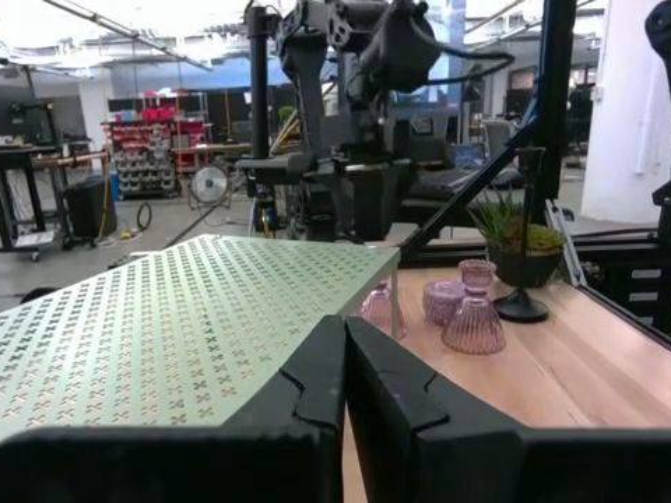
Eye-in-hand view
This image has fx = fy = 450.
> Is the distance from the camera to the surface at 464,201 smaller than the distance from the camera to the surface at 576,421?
Nope.
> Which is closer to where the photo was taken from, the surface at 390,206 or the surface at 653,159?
The surface at 390,206.
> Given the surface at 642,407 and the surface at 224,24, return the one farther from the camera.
The surface at 224,24.
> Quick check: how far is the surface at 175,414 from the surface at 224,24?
408.7cm.
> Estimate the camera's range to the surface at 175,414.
19.1cm.
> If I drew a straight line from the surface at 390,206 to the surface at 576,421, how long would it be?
26.9cm.
